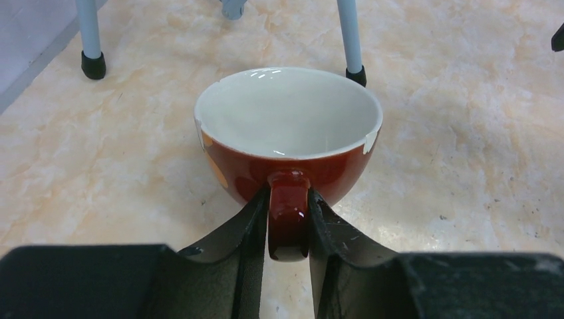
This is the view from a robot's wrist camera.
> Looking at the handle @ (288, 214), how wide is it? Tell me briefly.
Best guess: 0.016 m.
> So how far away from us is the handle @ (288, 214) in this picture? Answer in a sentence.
The depth is 0.113 m.
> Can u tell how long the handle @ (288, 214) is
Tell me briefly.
Roughly 0.040 m at its longest.
